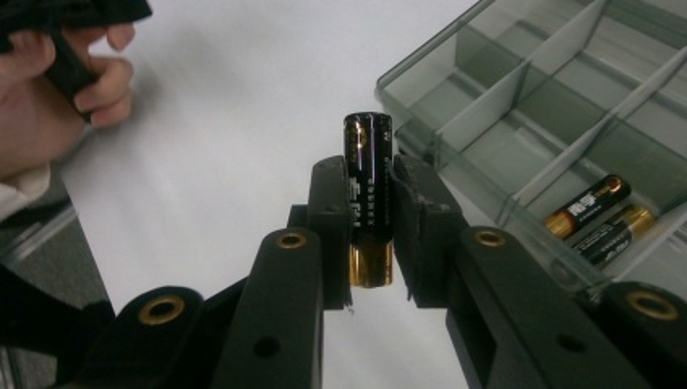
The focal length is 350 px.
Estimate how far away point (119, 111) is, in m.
0.26
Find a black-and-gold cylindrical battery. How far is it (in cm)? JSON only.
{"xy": [368, 151], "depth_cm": 9.2}
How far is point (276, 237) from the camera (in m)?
0.07
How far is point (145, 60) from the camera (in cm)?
31.4
